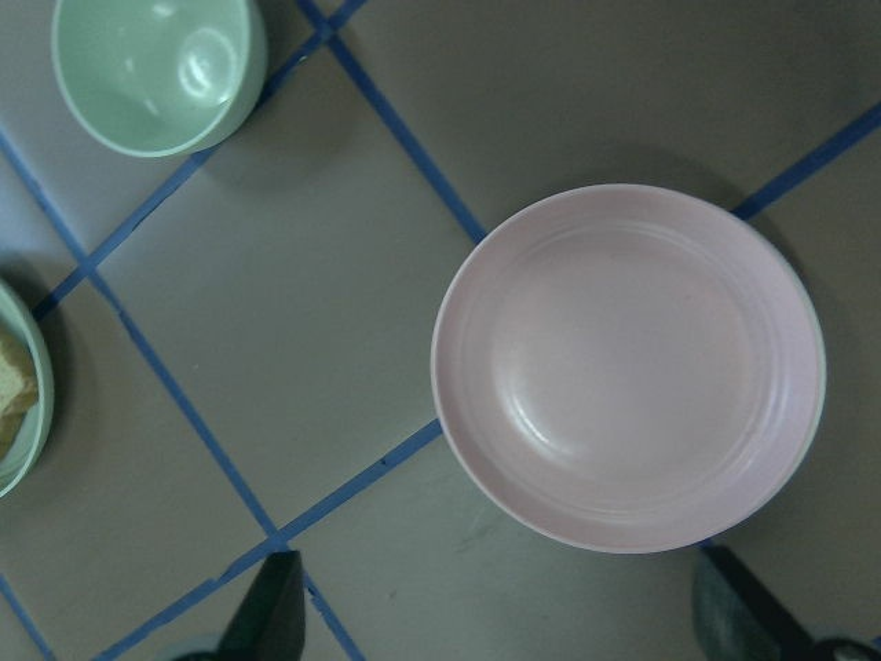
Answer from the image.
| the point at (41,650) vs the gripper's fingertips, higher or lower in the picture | lower |
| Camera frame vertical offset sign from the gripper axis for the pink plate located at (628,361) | up |
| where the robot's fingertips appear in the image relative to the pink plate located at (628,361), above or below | below |
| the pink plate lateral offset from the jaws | 9.1 cm right |
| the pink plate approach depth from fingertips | 20.1 cm |
